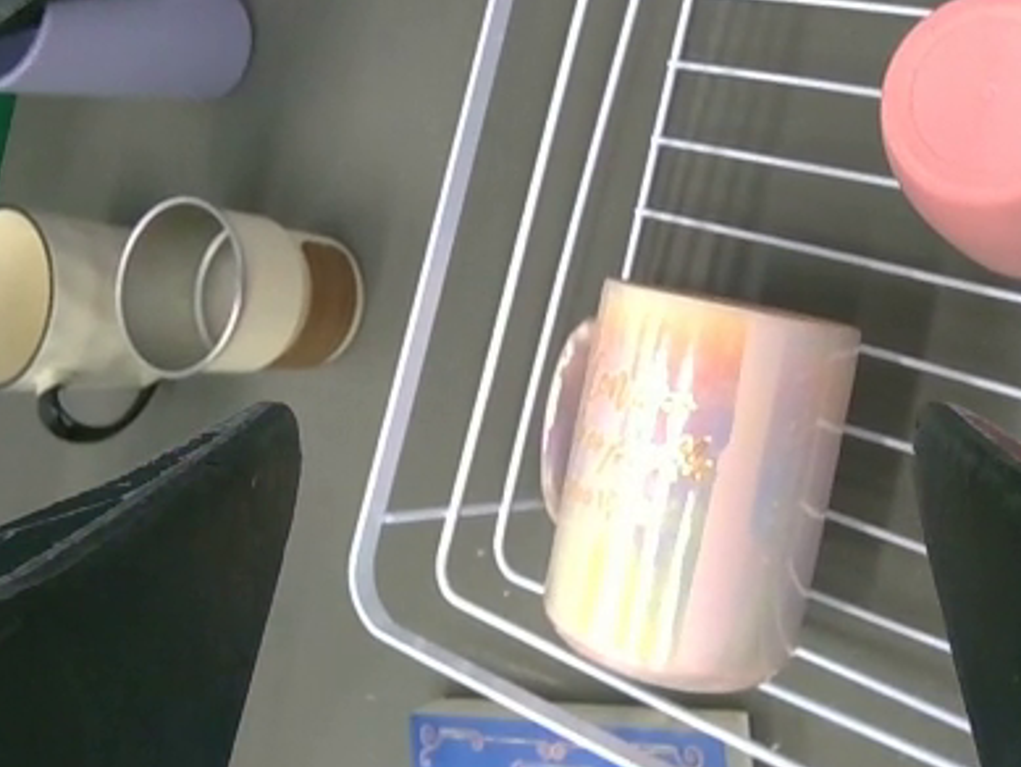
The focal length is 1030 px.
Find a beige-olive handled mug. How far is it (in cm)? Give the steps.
Location: (32, 274)
Endpoints: (16, 209), (70, 439)
Span in the image = sqrt((70 - 16)^2 + (439 - 209)^2) = 236 px
Physical span: about 11.3 cm
Distance from the camera = focal length * physical span / span in the image = 1030 * 11.3 / 236 = 49.3 cm
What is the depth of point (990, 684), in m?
0.118
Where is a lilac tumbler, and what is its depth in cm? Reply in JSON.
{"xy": [171, 38], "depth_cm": 48.4}
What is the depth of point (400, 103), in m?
0.497
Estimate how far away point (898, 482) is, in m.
0.374
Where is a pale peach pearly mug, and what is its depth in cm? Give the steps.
Location: (696, 408)
Endpoints: (641, 679), (719, 301)
Span in the image = sqrt((719 - 641)^2 + (679 - 301)^2) = 386 px
Physical span: about 11.5 cm
Distance from the camera = focal length * physical span / span in the image = 1030 * 11.5 / 386 = 30.7 cm
